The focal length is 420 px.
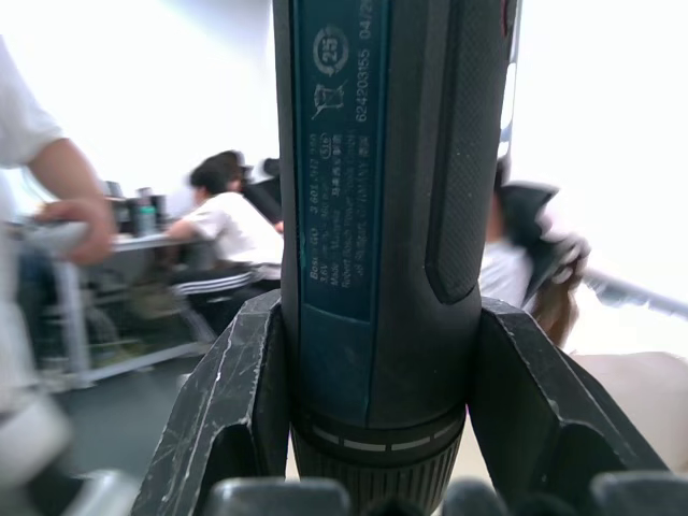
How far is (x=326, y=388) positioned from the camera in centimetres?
7.3

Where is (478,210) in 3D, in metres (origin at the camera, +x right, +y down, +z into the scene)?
(0.021, -0.007, 0.065)

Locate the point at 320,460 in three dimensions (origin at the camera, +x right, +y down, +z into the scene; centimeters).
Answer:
(-0.5, 4.1, 8.2)

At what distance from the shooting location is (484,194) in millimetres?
65

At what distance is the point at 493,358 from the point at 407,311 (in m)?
0.02

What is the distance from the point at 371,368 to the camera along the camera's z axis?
2.72 inches

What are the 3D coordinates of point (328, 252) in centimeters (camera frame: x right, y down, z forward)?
(-0.2, 0.0, 6.5)

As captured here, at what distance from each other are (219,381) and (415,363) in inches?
1.22

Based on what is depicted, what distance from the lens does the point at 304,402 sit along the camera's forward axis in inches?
3.06

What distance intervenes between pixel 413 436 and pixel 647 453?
3.5cm

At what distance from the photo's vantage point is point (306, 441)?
0.273 ft

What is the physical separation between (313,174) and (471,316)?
1.44 inches

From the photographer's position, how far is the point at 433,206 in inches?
2.41

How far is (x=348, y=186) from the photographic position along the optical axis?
6.1 centimetres

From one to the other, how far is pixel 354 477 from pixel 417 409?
2.0 centimetres

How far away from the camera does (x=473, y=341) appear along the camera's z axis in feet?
0.25

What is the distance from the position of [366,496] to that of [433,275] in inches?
1.90

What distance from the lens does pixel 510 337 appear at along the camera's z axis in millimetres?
70
